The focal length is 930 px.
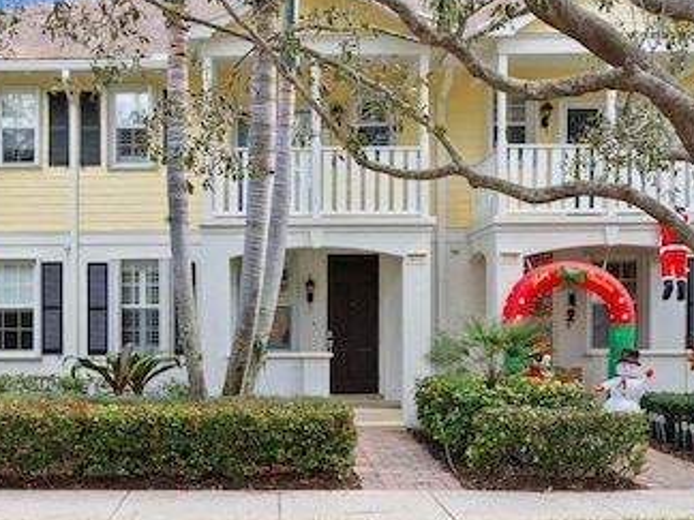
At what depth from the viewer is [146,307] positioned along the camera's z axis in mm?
15794

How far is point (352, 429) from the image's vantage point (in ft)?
30.5

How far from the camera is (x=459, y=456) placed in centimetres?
1058

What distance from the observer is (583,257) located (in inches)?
644

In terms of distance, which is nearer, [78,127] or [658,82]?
[658,82]

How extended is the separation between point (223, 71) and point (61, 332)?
5240mm

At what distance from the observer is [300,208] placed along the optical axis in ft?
46.6

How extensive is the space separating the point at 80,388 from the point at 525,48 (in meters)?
8.51

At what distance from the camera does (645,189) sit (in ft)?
48.2

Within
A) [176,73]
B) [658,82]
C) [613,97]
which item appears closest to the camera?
[658,82]

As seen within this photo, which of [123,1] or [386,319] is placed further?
[386,319]

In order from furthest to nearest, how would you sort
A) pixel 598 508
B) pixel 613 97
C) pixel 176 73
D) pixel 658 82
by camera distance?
pixel 613 97, pixel 176 73, pixel 598 508, pixel 658 82

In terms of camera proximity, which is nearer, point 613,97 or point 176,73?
point 176,73

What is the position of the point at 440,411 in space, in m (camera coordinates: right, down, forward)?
(1.05, 1.74, 11.05)

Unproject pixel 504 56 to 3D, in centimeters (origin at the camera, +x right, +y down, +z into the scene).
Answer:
(245, -320, 1468)

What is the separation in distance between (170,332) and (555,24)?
10.5 metres

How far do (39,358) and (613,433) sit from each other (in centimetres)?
985

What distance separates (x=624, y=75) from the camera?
20.6 ft

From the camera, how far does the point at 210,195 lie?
46.5ft

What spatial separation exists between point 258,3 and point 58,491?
5.19 meters

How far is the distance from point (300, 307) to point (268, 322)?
4.81 metres

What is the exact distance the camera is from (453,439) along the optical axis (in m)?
10.3

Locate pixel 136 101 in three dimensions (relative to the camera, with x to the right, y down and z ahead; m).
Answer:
(-3.65, -2.74, 15.64)
